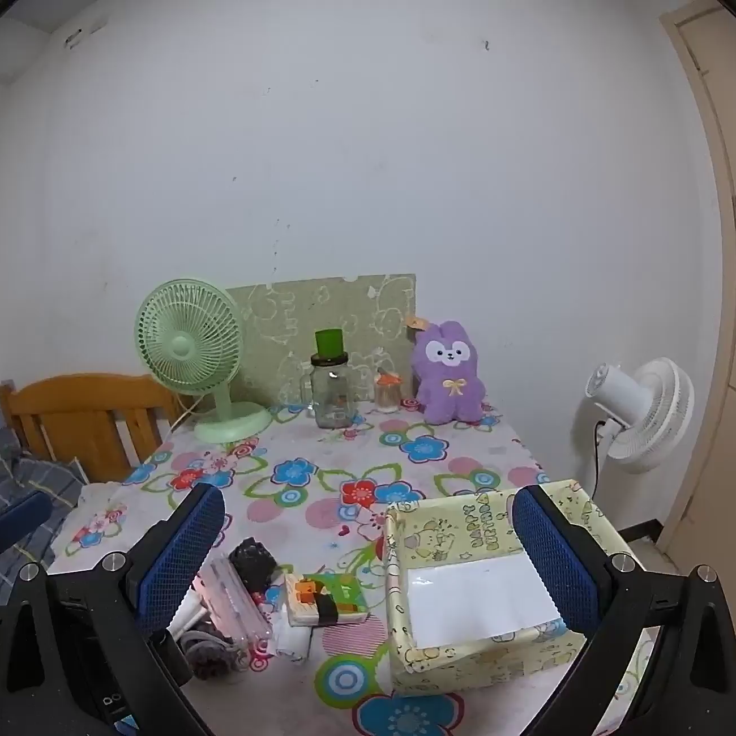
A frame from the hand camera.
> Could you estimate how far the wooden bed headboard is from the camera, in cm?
79.2
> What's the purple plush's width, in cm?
11.9
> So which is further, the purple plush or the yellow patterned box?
purple plush
